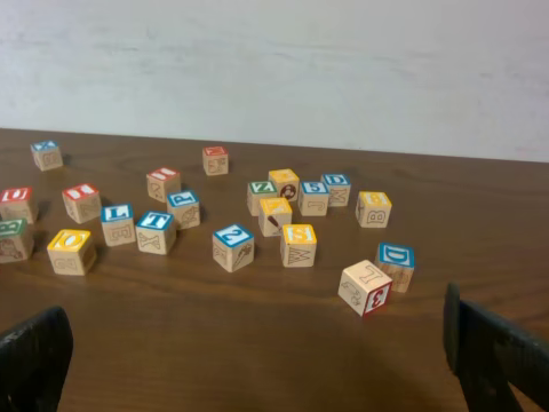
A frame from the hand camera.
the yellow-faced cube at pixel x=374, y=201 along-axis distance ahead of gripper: 0.301 meters
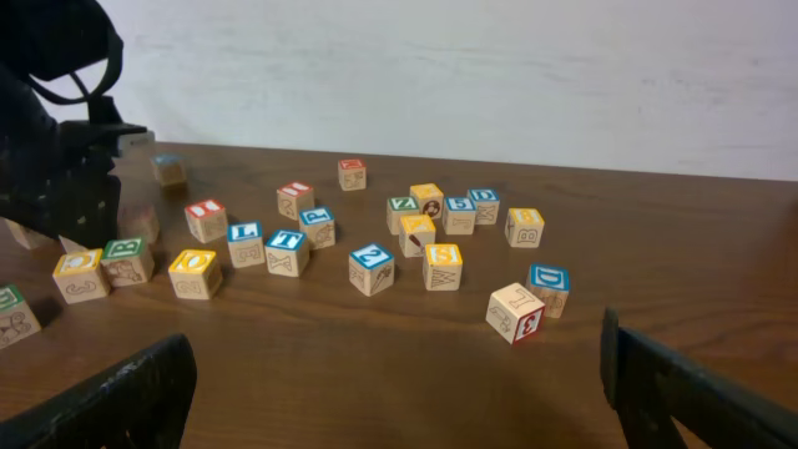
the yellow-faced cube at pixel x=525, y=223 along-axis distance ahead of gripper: 0.297 meters
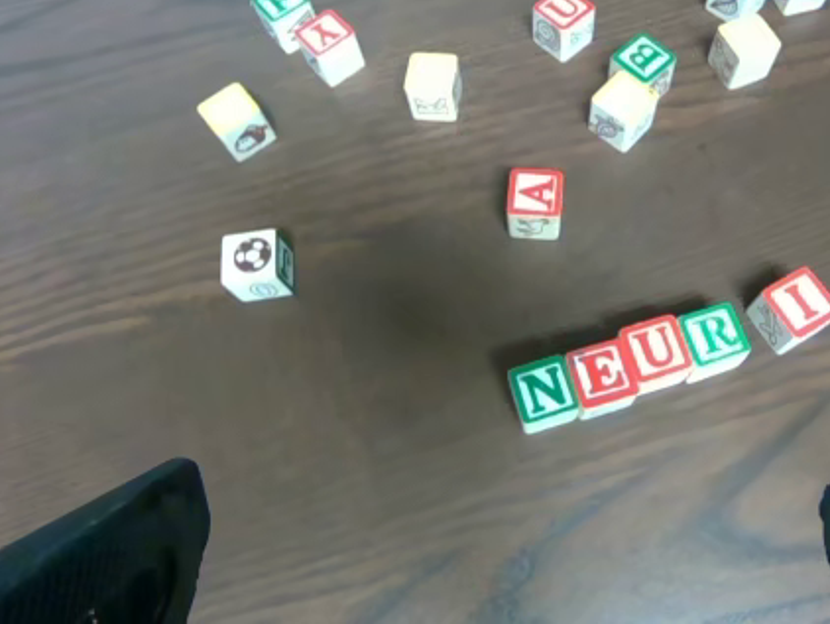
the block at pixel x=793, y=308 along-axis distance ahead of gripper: 0.213 meters
